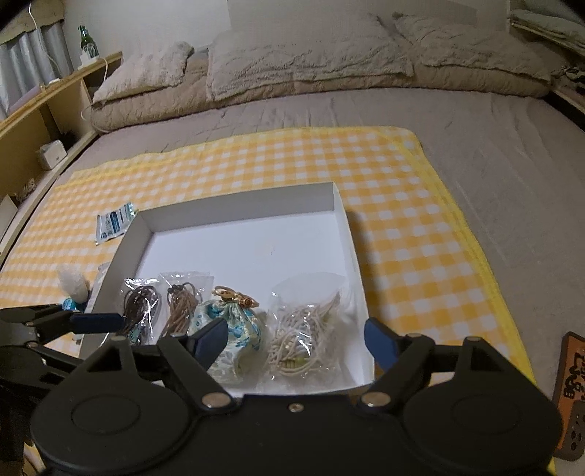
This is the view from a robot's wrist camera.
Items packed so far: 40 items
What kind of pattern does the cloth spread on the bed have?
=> Yellow-orange and white checks
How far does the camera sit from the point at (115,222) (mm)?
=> 436
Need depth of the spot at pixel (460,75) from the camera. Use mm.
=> 683
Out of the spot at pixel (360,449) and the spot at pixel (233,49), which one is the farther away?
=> spot at pixel (233,49)
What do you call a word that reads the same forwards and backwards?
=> A palindrome
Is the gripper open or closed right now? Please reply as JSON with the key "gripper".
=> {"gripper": "open"}
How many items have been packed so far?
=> 40 items
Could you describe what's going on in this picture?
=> A black gripper is held over a white box of bagged items, which sits on a checked cloth spread over a bed with grey bedding and pillows.
